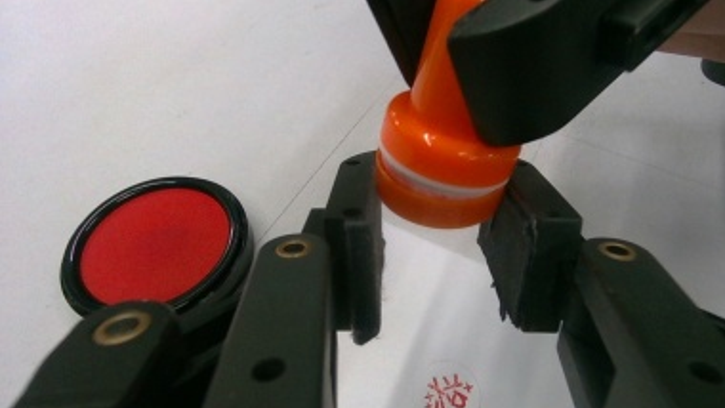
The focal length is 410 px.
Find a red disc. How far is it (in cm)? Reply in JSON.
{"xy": [155, 246], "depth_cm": 16.0}
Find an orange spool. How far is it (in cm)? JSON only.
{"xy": [441, 172], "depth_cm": 7.3}
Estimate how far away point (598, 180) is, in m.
0.203
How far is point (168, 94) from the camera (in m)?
0.230
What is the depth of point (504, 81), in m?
0.056
